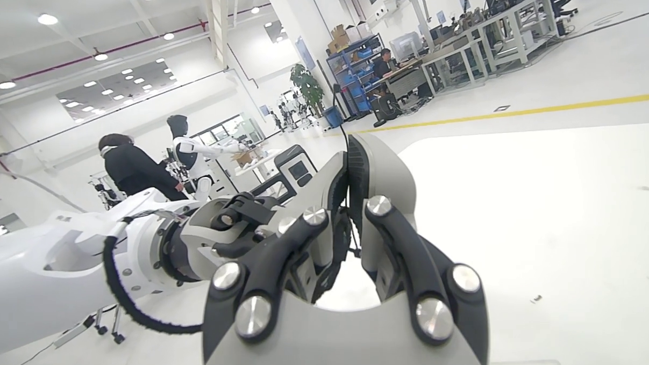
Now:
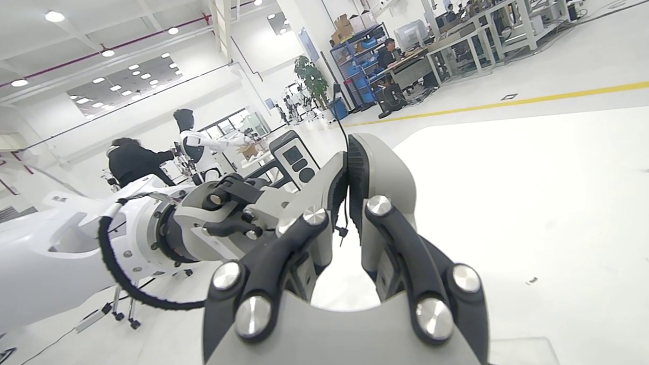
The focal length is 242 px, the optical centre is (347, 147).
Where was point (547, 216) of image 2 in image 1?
[548, 232]
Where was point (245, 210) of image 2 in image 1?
[257, 231]
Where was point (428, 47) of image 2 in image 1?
[422, 58]
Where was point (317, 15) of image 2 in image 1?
[314, 24]
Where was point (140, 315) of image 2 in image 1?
[125, 329]
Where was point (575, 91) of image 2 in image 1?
[564, 103]
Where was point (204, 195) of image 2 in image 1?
[213, 214]
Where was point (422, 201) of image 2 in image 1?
[423, 214]
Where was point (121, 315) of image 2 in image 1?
[105, 329]
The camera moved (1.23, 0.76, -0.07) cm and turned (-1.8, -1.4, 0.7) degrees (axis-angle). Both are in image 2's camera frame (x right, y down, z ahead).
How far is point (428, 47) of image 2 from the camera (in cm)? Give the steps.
Match in image 1: (422, 58)
Lens distortion: small
Without the rotation = (422, 58) rotated by (1.8, 1.4, -0.7) degrees = (428, 48)
Shift in y = 48 - 47 = 1 px, too small to triangulate
Depth ≈ 377.8 cm
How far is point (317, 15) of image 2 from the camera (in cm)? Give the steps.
Match in image 1: (314, 24)
Lens distortion: small
Without the rotation = (314, 24) rotated by (1.8, 1.4, -0.7) degrees = (318, 15)
Shift in x = 318 - 317 = 1 px, too small to triangulate
Depth ≈ 427.5 cm
